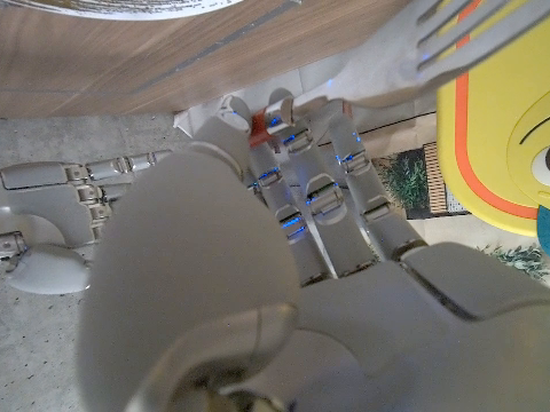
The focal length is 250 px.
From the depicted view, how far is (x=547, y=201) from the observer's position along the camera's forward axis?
0.267m

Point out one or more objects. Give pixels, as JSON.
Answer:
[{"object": "pale plastic fork", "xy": [458, 33]}]

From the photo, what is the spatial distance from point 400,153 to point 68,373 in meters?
0.898

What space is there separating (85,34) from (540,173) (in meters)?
0.511

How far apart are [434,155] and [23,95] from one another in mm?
729

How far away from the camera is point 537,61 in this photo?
9.90 inches

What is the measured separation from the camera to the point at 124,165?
0.307m

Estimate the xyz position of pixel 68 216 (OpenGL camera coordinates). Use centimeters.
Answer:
(-21.1, -1.1, -26.6)

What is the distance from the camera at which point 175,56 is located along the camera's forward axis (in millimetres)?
387

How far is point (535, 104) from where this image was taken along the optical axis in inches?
10.18

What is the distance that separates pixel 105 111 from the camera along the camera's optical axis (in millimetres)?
666

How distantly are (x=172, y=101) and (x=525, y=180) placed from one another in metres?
0.718

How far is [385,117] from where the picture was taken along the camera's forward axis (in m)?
0.522

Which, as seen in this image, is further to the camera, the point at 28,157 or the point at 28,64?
the point at 28,157

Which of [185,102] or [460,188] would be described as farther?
[185,102]

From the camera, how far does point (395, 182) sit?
0.523m

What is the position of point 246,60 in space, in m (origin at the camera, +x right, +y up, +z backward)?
(-0.050, 0.242, -0.470)

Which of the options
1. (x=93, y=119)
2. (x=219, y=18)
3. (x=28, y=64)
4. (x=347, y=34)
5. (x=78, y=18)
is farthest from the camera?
(x=93, y=119)
